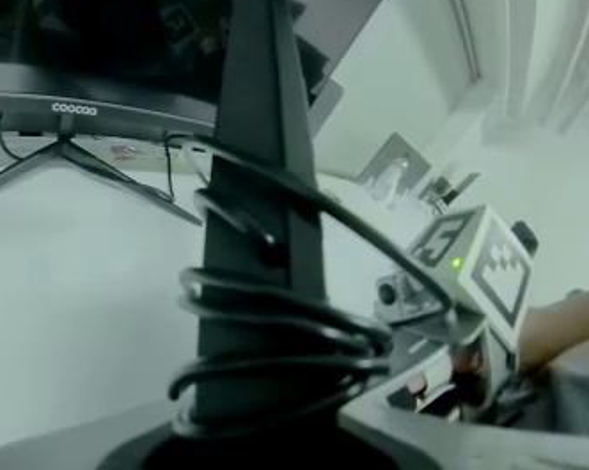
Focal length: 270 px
Camera-to-point (13, 165) range?
20.0cm, roughly.
what depth is point (180, 210) at
The camera is 33.9cm from point (180, 210).
Give the depth of point (148, 330) relative to the camera.
Its depth is about 20.4cm.
distance camera point (96, 275)
I'd estimate 20.9cm.
Estimate the true distance between point (180, 210) and point (330, 172).
roughly 121.0cm
Could you estimate how far point (330, 172) is from the camera?
Close to 145.6cm.
Is distance camera to point (71, 100) smaller than 10cm? Reply YES or NO.
NO.
